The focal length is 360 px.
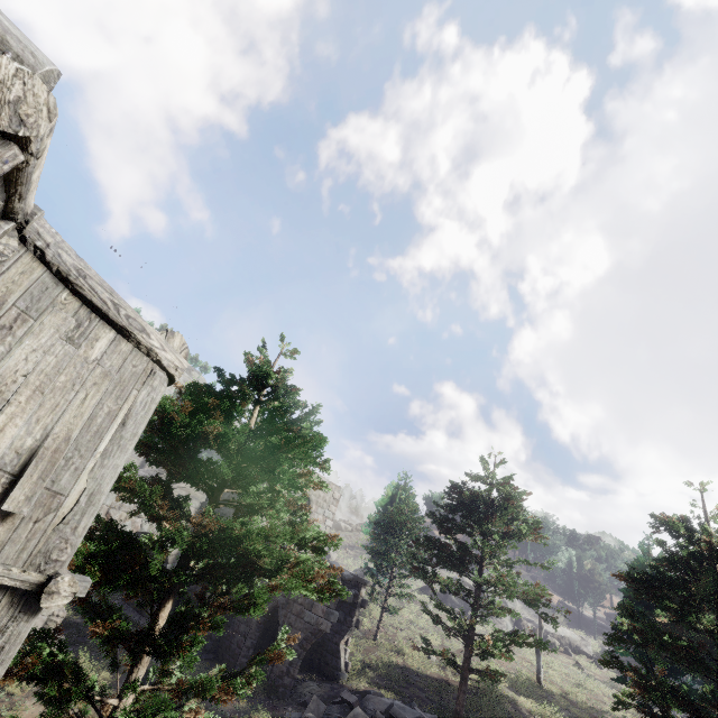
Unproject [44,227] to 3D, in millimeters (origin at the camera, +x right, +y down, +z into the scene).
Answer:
(-3505, -1468, 3998)

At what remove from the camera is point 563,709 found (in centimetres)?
2183

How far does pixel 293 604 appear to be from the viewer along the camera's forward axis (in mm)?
16016

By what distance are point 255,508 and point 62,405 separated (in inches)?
201

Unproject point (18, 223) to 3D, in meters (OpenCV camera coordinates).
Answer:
(-3.57, -1.42, 3.76)

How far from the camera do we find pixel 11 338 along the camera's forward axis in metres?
3.67

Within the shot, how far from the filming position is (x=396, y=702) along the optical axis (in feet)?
45.5

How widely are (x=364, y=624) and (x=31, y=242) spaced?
29.9m

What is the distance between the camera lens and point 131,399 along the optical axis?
14.4 ft

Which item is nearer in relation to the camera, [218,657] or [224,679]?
[224,679]

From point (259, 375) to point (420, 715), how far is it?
1442 cm

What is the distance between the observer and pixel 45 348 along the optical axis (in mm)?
3842

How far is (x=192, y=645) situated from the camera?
18.5 ft

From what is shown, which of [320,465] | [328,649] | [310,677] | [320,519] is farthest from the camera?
[320,519]

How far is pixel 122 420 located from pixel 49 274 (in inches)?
71.6

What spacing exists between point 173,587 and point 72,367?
5025mm

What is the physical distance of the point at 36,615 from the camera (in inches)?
139

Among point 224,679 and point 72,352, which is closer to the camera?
point 72,352

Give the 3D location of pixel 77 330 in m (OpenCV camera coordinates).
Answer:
(-3.24, -0.33, 4.13)

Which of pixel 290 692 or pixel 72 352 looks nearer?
pixel 72 352

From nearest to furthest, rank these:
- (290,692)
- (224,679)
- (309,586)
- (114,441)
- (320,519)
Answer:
(114,441), (309,586), (224,679), (290,692), (320,519)

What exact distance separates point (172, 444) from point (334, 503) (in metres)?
18.7

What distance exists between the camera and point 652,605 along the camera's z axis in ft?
64.6
